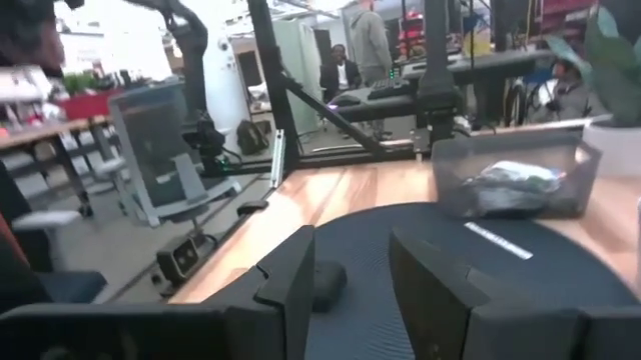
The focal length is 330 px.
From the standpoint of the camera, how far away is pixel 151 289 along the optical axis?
6.564ft

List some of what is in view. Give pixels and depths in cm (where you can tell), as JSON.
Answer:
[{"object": "white stick", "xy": [497, 240], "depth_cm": 39.9}, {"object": "clear bin", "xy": [511, 187]}]

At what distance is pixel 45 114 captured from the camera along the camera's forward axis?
2.841 meters

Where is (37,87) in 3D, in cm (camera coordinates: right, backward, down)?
(-271.2, -306.6, -90.9)

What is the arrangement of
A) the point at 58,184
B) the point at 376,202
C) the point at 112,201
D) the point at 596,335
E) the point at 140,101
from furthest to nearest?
the point at 112,201
the point at 58,184
the point at 140,101
the point at 376,202
the point at 596,335

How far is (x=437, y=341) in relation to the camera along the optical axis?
2.79 inches

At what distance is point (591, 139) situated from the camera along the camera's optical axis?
49.9 cm

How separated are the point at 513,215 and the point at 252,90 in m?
4.643

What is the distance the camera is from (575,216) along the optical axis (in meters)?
0.411

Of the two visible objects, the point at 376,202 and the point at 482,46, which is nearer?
the point at 376,202

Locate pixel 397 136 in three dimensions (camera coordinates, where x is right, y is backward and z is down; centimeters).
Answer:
(19.8, -84.4, -11.9)

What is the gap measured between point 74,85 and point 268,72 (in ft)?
12.620

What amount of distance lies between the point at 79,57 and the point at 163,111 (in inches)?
134.36

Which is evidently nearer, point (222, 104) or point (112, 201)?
point (112, 201)

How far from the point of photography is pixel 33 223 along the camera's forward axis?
1342mm

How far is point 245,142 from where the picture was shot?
4.551m

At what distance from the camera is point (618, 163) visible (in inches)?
18.93

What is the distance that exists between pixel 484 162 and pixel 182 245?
0.484 meters
